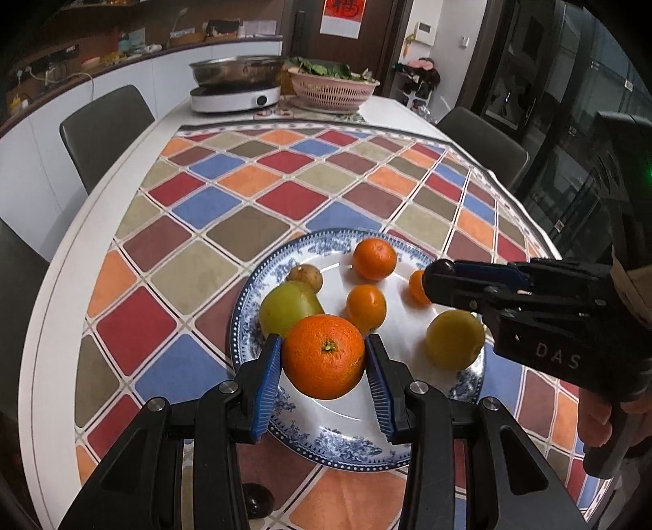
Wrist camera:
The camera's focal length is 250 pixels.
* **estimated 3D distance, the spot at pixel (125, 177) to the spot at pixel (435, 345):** 0.490 m
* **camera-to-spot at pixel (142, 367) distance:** 0.152 m
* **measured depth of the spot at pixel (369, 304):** 0.186 m
